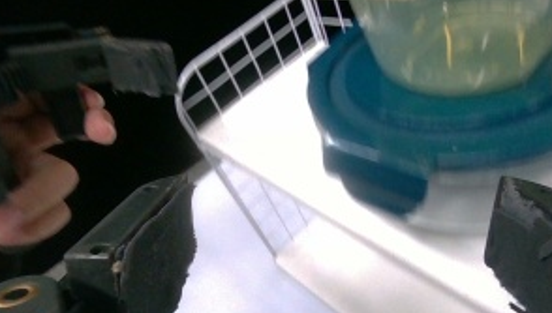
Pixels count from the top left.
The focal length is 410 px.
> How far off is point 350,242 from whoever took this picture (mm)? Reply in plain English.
Along the camera's viewing axis, point 350,242 is 438 mm out.
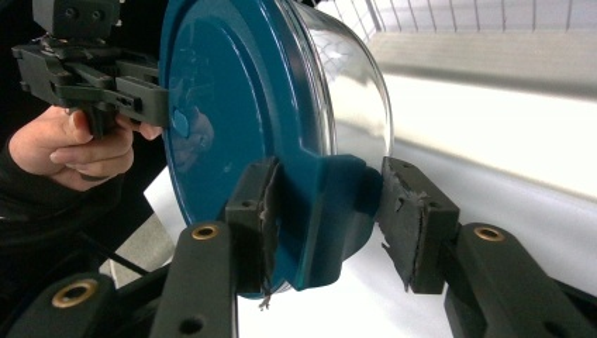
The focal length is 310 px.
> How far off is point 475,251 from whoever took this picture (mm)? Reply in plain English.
Along the camera's viewing axis, point 475,251 is 63 mm out.
